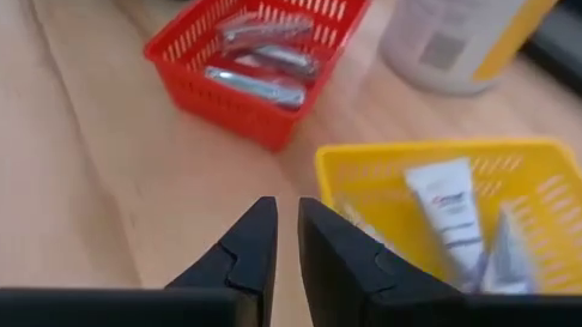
Please check if the fingers are aligned to the yellow bin near (440,151) within 40 millimetres.
=> nope
Robot, how far forward along the approach axis is the white toothpaste tube near (449,209) from your fingertips?
=> approx. 92 millimetres
Lateral offset direction of the white toothpaste tube near (449,209) relative to the TCP: left or right?
=> right
What is the depth gap between the gripper fingertips and the yellow bin near (440,151), along the approach direction only?
=> approx. 108 millimetres
